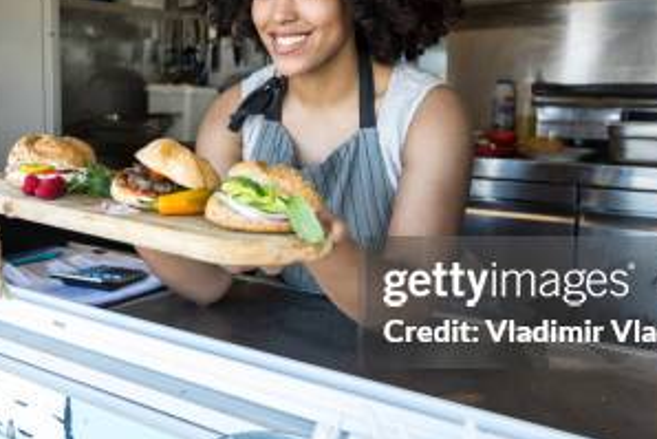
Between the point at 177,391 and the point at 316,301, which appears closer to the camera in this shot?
the point at 177,391

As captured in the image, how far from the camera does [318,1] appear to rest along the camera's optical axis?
145cm

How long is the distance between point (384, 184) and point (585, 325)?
53 cm

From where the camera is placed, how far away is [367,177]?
1.63 meters

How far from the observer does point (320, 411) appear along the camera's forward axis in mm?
967

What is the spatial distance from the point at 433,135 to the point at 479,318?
44cm

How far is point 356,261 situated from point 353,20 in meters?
0.72

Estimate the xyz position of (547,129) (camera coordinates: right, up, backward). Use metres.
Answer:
(1.14, 0.49, -3.73)

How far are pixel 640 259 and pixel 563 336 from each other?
1895mm

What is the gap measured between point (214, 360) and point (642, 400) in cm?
64

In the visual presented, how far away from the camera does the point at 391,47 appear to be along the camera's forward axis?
1.68m

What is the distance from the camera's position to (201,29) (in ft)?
13.4

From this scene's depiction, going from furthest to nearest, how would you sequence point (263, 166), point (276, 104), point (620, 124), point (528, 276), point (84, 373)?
point (620, 124)
point (276, 104)
point (528, 276)
point (84, 373)
point (263, 166)

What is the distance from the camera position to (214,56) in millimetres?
4161

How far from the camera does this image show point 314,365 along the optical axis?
111 centimetres

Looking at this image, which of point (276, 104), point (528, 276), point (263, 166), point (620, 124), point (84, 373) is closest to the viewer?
point (263, 166)

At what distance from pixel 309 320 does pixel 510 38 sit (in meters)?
3.00

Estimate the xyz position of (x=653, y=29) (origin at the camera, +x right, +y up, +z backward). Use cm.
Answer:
(164, 98, -363)

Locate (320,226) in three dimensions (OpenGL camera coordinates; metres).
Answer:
(-0.01, -0.01, -0.87)

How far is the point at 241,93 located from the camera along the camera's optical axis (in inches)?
73.3

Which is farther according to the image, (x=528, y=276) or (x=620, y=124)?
(x=620, y=124)

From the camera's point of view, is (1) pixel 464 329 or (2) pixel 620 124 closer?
(1) pixel 464 329

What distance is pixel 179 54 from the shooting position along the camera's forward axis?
158 inches
